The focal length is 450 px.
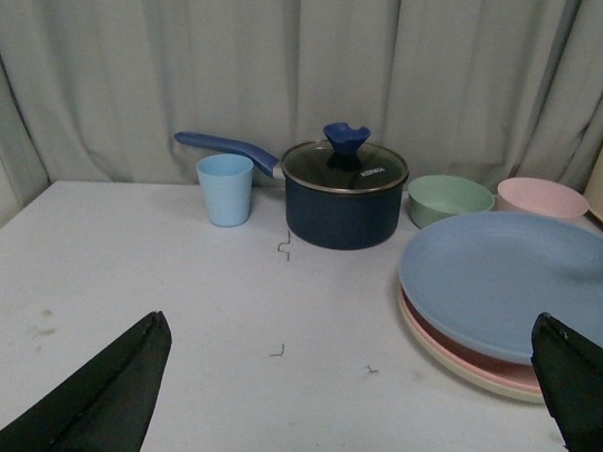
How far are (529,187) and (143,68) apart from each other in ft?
1.930

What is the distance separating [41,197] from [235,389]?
0.490 meters

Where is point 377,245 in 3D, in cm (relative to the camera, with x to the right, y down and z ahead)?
(10.1, 2.6, 59.2)

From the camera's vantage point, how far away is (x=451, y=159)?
2.242 feet

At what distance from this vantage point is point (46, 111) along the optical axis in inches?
25.30

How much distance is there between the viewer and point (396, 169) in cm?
57.5

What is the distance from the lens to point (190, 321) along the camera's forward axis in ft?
1.523

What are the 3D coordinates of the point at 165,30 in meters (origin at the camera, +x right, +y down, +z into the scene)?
(-0.179, -0.257, 0.581)

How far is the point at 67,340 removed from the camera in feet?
1.450

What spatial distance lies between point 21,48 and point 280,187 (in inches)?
15.89

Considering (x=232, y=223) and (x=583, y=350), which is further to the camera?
(x=232, y=223)

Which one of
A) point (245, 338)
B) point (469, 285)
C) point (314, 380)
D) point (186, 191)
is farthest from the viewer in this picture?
point (186, 191)

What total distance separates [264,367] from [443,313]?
0.187 m

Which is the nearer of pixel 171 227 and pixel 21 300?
pixel 21 300

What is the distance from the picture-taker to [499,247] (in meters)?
0.528

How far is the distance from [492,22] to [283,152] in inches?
13.03

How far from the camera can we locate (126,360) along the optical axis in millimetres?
81

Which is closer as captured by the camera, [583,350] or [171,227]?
[583,350]

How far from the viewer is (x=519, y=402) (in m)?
0.385

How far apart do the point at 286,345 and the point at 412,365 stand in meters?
0.121

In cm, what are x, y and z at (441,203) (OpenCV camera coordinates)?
(21.2, -3.5, 67.6)

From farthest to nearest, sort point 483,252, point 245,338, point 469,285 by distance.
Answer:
point 483,252
point 469,285
point 245,338

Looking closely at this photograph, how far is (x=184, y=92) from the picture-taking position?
62.9cm
